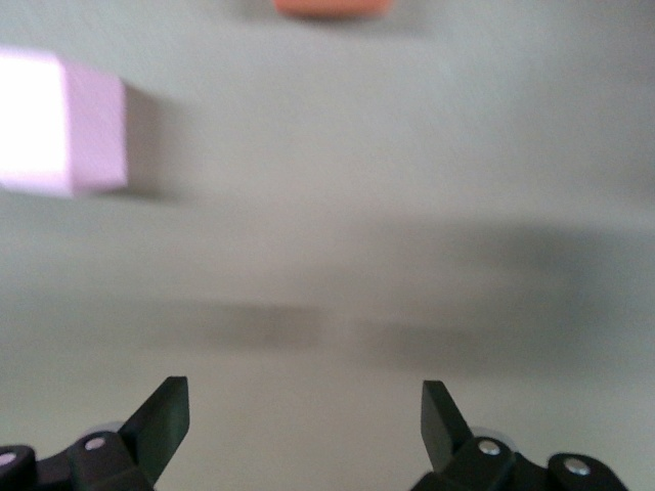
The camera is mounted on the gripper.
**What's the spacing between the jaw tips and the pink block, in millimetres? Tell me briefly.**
Distance is 168 millimetres.

